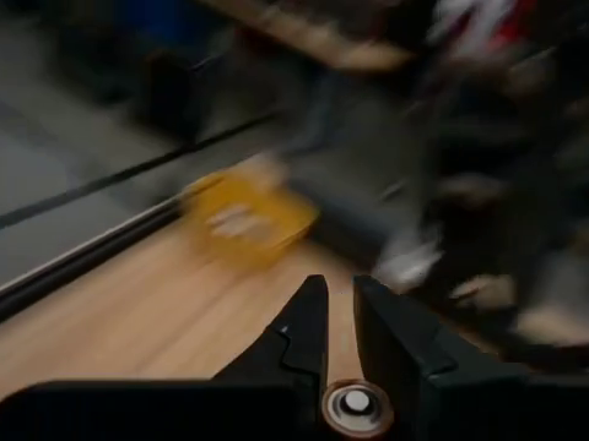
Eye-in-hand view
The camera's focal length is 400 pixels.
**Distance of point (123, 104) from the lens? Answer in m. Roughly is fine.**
2.5 m.

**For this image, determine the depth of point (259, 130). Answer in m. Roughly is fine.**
3.0 m.

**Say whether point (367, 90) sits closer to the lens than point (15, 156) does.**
Nope.

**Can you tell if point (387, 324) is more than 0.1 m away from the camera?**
Nope.

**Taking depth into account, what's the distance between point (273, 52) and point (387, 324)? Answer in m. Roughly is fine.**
3.3 m.

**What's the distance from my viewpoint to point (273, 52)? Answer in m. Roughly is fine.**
3.1 m.

